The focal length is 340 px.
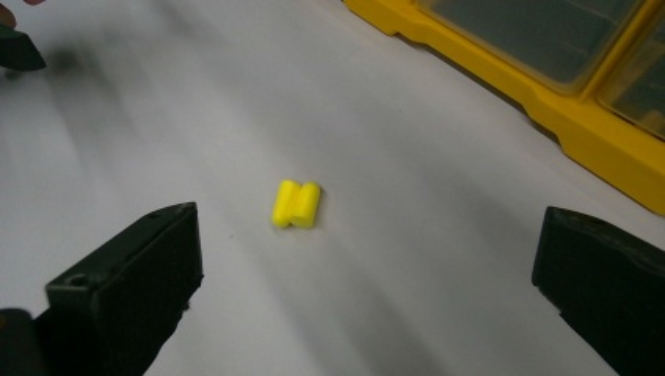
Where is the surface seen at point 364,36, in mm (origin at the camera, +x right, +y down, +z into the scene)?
(24, -112, 252)

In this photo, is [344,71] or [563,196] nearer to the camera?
[563,196]

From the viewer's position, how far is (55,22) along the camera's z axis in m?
0.327

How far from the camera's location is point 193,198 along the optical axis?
203 mm

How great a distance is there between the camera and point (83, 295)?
2.09 inches

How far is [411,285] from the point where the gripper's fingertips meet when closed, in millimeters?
69

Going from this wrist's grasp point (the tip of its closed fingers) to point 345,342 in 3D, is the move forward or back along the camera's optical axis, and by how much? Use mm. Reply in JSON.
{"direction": "forward", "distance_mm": 40}

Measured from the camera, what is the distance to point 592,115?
0.542 ft

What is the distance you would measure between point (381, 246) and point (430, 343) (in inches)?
1.92

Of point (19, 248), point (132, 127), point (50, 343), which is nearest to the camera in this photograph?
point (50, 343)

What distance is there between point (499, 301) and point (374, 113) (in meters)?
0.126

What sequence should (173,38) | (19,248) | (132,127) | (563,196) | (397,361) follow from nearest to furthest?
1. (397,361)
2. (563,196)
3. (19,248)
4. (132,127)
5. (173,38)

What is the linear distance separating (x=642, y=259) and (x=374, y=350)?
111mm

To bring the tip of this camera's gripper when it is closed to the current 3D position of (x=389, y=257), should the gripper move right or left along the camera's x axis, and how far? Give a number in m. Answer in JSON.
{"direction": "right", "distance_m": 0.020}

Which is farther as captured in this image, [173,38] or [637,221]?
[173,38]

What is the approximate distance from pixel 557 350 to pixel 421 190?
3.60 inches

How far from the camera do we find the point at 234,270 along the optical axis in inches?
6.96

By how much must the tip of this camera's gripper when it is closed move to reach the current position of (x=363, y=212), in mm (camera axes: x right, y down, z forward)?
(8, 7, 71)

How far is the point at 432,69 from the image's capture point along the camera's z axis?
22.6cm

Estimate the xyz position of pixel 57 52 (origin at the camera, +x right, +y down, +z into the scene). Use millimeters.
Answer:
(-245, -121, 301)

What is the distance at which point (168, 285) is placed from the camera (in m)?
0.072

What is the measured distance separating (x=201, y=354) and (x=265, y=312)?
35 mm

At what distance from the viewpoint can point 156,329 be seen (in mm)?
68

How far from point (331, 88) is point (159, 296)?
18.9 cm

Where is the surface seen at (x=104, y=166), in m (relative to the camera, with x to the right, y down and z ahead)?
(-0.152, -0.014, 0.226)

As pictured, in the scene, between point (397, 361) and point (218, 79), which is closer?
point (397, 361)

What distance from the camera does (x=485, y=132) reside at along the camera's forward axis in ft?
0.645
